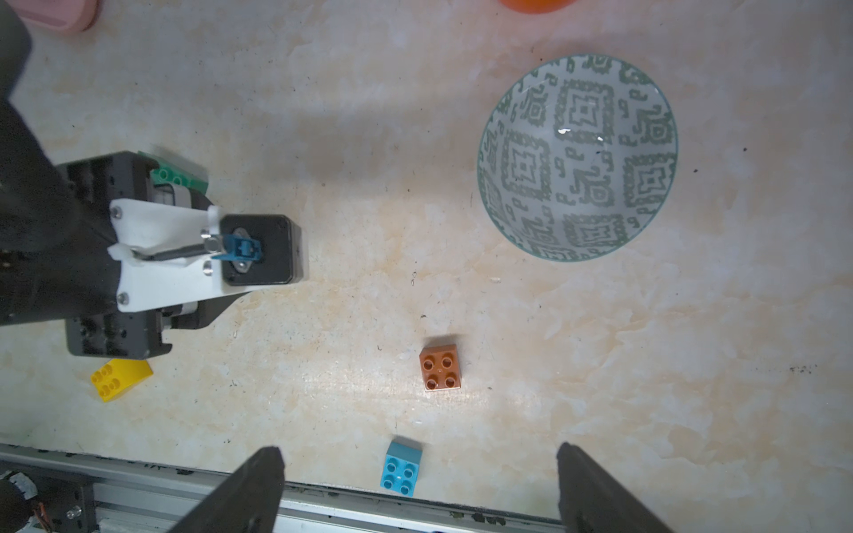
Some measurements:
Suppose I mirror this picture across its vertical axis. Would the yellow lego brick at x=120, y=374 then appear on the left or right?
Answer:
right
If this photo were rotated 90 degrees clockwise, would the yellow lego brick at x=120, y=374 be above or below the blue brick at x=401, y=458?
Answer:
above
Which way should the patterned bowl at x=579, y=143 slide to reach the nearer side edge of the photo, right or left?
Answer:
right
